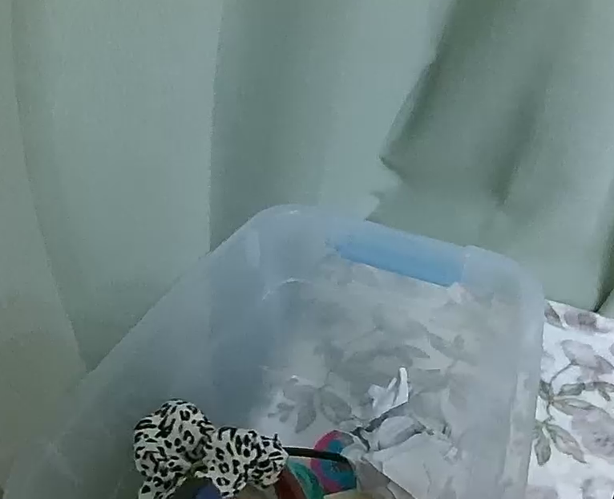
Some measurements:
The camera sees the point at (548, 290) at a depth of 52.3 centimetres.
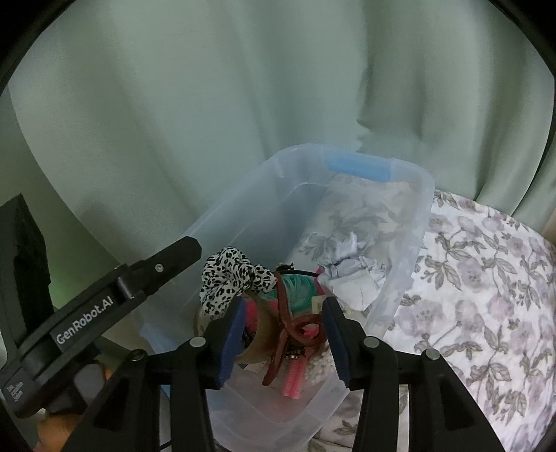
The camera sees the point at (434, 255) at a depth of 28.7 centimetres.
